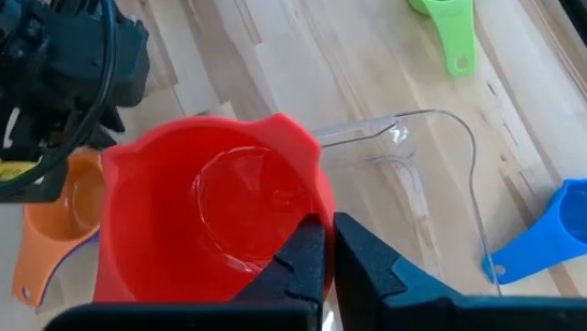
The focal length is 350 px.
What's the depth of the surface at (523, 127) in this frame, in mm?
347 mm
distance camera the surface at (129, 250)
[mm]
115 mm
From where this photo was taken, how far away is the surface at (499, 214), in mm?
335 mm
